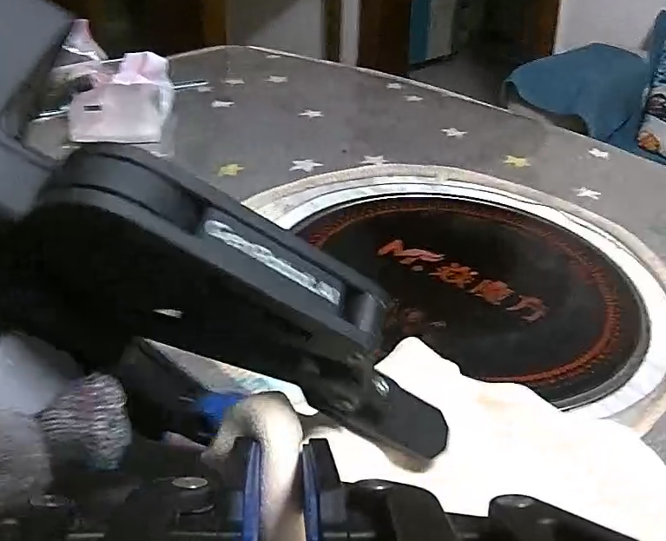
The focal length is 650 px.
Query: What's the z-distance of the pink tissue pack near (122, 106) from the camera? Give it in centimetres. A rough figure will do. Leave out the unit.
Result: 53
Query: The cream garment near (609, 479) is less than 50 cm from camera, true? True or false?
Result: True.
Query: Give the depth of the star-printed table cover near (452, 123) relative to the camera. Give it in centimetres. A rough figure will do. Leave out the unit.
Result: 62
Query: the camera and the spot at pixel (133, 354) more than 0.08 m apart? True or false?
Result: True.
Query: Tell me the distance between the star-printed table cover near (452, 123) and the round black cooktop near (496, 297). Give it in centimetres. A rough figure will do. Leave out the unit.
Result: 30
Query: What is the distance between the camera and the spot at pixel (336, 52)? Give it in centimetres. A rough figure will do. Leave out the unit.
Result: 270
